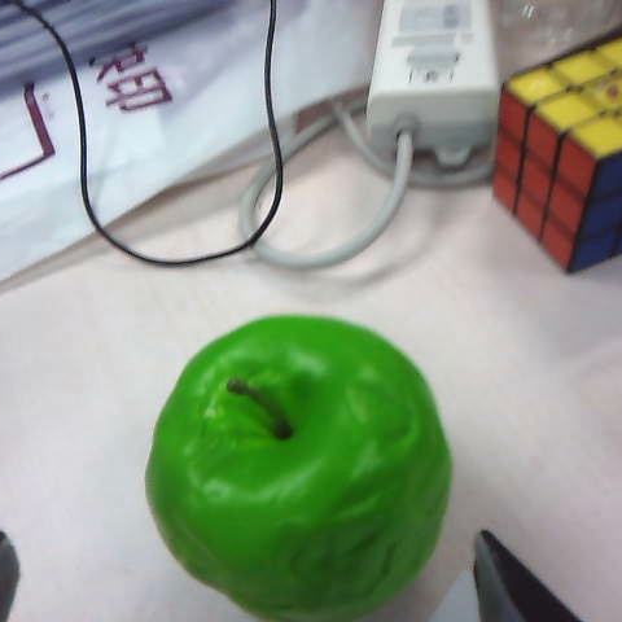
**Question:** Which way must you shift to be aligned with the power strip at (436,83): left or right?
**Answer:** right

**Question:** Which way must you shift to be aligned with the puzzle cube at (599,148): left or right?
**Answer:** right

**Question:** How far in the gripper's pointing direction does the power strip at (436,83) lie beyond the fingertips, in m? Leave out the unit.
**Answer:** 0.206

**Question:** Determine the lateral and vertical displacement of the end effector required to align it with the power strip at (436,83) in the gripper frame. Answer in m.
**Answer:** 0.064 to the right, then 0.032 up

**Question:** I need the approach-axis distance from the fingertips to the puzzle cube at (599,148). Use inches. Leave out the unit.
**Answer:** 5.1

